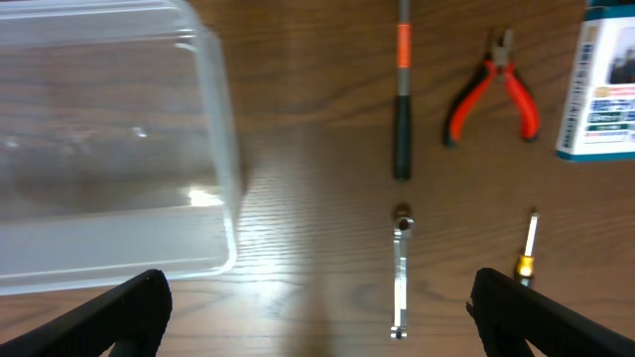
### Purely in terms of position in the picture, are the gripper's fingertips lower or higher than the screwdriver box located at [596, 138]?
The gripper's fingertips are lower in the picture.

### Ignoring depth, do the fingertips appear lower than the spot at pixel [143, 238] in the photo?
Yes.

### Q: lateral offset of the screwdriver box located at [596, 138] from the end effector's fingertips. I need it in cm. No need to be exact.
Relative to the jaws, the side-to-side position of the screwdriver box is 26 centimetres to the right.

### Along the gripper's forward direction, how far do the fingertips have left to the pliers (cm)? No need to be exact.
The forward offset of the pliers from the gripper's fingertips along the gripper's axis is 23 centimetres.

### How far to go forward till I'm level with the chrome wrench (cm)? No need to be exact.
The approach-axis offset between the TCP and the chrome wrench is 21 centimetres.

